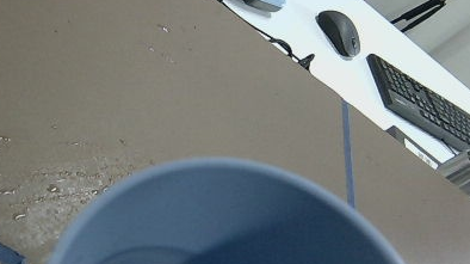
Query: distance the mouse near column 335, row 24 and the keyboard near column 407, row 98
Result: ~194 mm
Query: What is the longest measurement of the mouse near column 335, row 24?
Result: close to 98 mm
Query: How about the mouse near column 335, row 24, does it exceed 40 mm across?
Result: yes
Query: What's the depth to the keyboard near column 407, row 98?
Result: Depth: 1033 mm.
